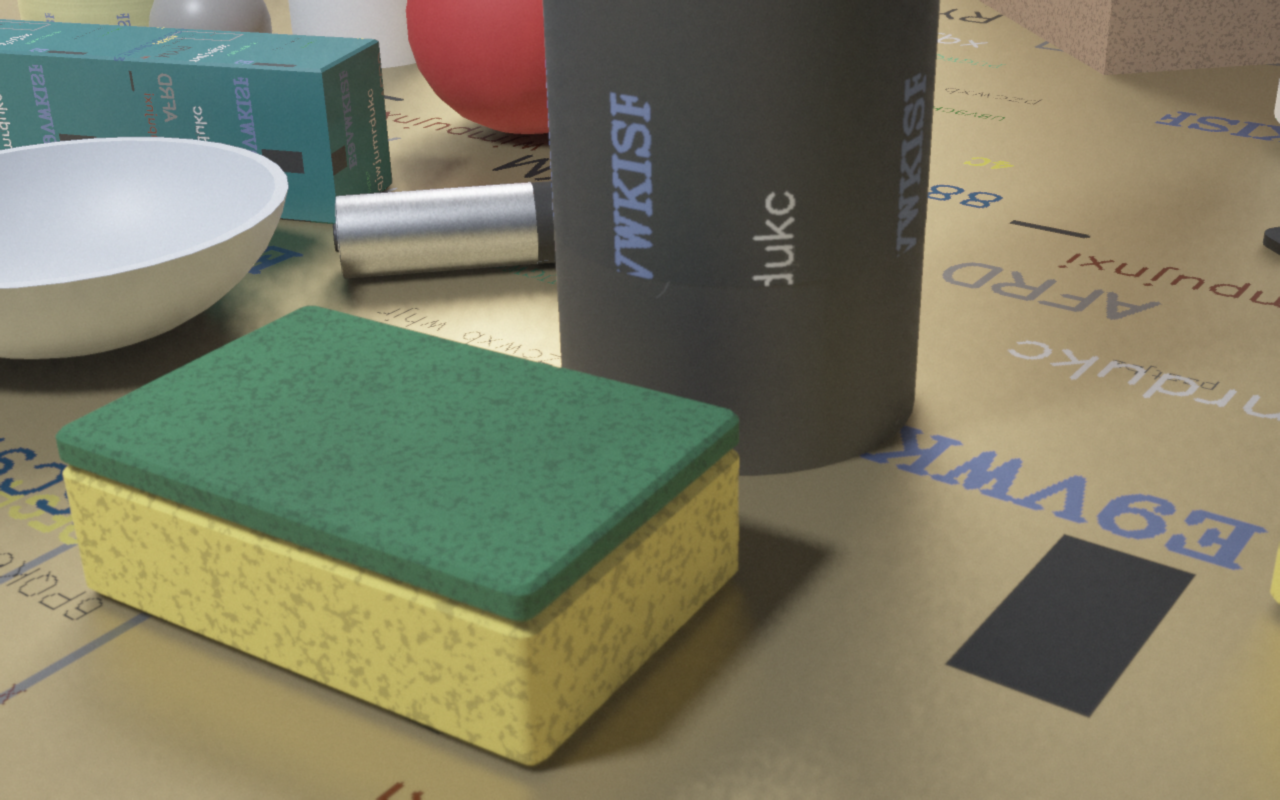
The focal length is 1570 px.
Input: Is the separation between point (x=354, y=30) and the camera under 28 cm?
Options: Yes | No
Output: No
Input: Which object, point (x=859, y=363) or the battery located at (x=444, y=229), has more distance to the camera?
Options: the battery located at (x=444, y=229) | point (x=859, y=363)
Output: the battery located at (x=444, y=229)
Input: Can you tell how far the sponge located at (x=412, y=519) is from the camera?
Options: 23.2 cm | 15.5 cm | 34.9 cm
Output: 23.2 cm
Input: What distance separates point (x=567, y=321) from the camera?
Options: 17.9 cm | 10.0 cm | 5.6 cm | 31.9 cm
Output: 31.9 cm
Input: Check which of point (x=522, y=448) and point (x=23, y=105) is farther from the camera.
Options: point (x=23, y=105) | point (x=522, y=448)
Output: point (x=23, y=105)
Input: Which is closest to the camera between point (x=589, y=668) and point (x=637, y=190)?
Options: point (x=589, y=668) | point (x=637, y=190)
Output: point (x=589, y=668)
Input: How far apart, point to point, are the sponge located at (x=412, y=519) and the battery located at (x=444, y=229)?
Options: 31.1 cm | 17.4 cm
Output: 17.4 cm
